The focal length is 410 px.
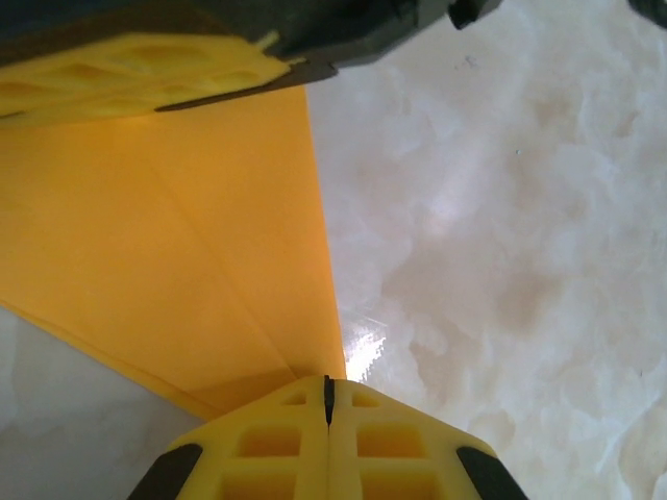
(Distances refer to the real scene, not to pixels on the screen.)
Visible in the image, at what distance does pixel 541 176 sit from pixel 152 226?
12.4 centimetres

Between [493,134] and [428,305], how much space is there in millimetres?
62

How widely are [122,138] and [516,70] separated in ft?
0.420

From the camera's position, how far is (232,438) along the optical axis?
0.217ft

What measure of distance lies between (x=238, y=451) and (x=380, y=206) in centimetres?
7.0

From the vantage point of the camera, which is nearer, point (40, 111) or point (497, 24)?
point (40, 111)

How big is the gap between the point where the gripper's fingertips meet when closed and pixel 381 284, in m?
0.033

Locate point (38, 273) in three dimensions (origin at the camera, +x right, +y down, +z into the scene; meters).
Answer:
(-0.055, 0.004, 0.077)

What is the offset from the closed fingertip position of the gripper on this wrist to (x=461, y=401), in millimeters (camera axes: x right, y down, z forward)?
(37, 7, 21)

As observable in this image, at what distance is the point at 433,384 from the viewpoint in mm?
111

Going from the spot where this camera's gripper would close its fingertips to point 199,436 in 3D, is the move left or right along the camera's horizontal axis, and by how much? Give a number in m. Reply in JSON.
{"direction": "left", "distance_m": 0.022}

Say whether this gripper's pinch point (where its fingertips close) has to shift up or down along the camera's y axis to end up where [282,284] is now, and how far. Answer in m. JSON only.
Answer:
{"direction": "up", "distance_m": 0.027}

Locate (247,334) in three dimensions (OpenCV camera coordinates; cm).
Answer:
(-1.8, 1.8, 9.2)

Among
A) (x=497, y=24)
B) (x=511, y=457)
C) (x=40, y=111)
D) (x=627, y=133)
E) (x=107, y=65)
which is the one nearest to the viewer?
(x=107, y=65)

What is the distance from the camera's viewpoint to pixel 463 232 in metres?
0.122

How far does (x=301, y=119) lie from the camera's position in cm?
10.4

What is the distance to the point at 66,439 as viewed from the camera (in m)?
0.076

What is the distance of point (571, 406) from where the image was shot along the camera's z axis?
132 mm

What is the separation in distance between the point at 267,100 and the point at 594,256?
12.6 cm

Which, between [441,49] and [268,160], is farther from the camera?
[441,49]

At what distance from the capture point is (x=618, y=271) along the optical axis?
15.1 centimetres

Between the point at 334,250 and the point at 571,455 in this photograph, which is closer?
the point at 334,250

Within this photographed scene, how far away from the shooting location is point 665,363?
15.6 cm

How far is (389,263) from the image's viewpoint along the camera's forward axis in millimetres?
110

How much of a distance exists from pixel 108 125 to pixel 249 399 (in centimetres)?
6.6

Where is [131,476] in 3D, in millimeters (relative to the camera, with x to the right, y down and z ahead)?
(-38, 44, 80)

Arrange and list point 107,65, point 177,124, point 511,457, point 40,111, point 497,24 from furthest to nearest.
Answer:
point 497,24 > point 511,457 > point 177,124 > point 40,111 > point 107,65
